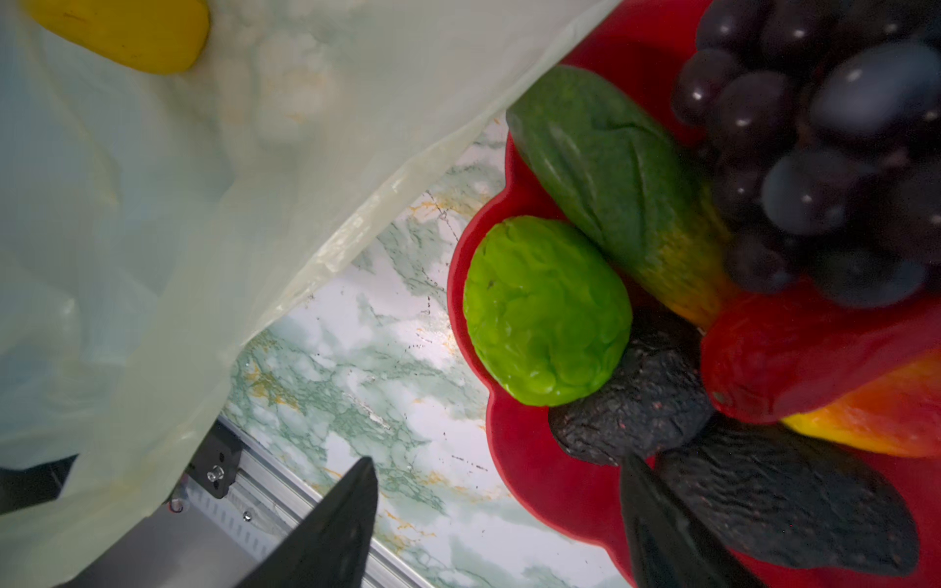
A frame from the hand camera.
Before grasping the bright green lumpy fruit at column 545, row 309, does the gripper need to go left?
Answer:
no
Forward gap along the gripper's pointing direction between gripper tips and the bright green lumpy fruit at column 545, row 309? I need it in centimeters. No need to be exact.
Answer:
3
